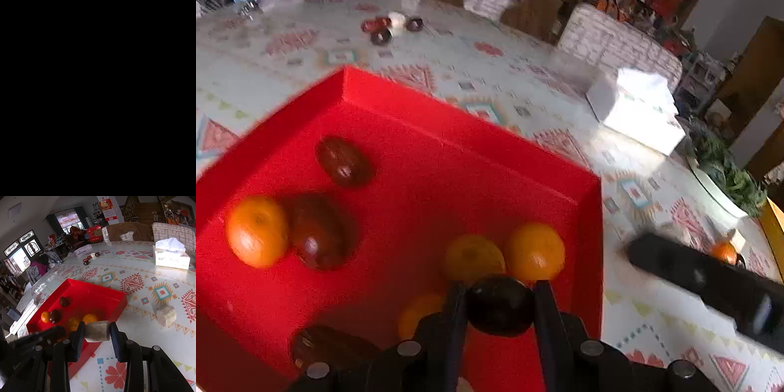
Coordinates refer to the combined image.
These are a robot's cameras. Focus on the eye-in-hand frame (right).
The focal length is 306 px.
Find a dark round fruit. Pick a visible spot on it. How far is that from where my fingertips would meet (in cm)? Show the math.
Where the fingertips would meet: pixel (500, 289), depth ~ 13.1 cm
Dark round fruit: pixel (500, 306), depth ~ 10.8 cm
Ahead = object depth - fingertip depth = 10.8 - 13.1 = -2.3 cm
Right of the fingertips ~ 0.0 cm
Down from the fingertips ~ 0.1 cm
Distance = sqrt(ahead**2 + right**2 + down**2) = sqrt((-2.3)**2 + 0.0**2 + 0.1**2) = 2.3 cm
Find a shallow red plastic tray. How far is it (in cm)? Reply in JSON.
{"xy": [594, 222], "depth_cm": 21.0}
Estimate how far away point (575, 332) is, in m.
0.087
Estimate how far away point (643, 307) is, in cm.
21.3
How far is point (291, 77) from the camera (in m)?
0.235
